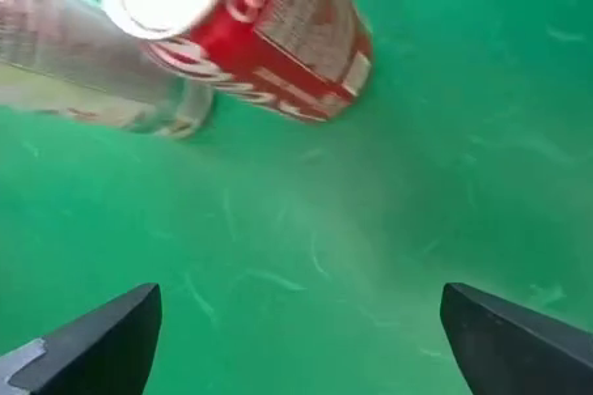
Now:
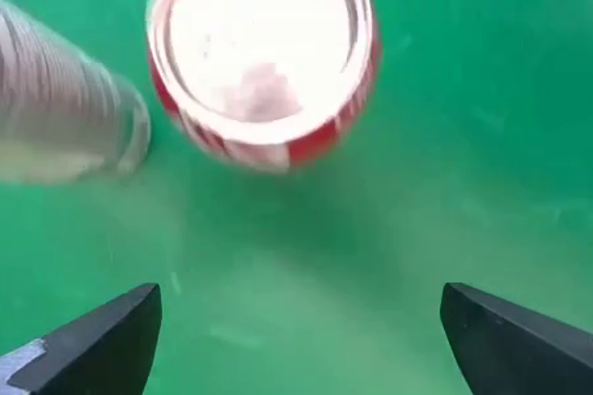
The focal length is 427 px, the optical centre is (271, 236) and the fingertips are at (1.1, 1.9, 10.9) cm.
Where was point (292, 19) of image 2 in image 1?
out of view
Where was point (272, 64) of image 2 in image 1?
out of view
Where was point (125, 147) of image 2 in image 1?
[178, 101]
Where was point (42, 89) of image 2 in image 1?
[66, 34]
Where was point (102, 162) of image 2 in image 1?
[155, 112]
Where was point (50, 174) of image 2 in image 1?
[101, 114]
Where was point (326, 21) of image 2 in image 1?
out of view
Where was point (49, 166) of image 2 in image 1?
[96, 106]
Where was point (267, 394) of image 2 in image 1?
[308, 342]
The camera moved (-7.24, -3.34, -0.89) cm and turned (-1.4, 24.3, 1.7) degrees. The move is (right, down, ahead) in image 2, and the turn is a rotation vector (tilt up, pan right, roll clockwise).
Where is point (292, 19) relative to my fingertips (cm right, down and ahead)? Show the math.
Match in image 1: out of view, so can't triangulate
Depth by eye ≈ 10.6 cm
Right of the camera = (x − centre x) × depth / focal length = (292 − 271) × 10.6 / 427 = 0.5 cm
Down from the camera = (y − centre y) × depth / focal length = (19 − 236) × 10.6 / 427 = -5.4 cm
Offset = (right, down, depth) − fingertips = (0.5, -5.4, 10.6) − (1.1, 1.9, 10.9) = (-0.6, -7.3, -0.3) cm
Between the fingers? no
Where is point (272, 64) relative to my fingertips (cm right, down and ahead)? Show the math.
Match in image 1: out of view, so can't triangulate
Depth by eye ≈ 10.7 cm
Right of the camera = (x − centre x) × depth / focal length = (272 − 271) × 10.7 / 427 = 0.0 cm
Down from the camera = (y − centre y) × depth / focal length = (64 − 236) × 10.7 / 427 = -4.3 cm
Offset = (right, down, depth) − fingertips = (0.0, -4.3, 10.7) − (1.1, 1.9, 10.9) = (-1.1, -6.2, -0.2) cm
Between the fingers? no
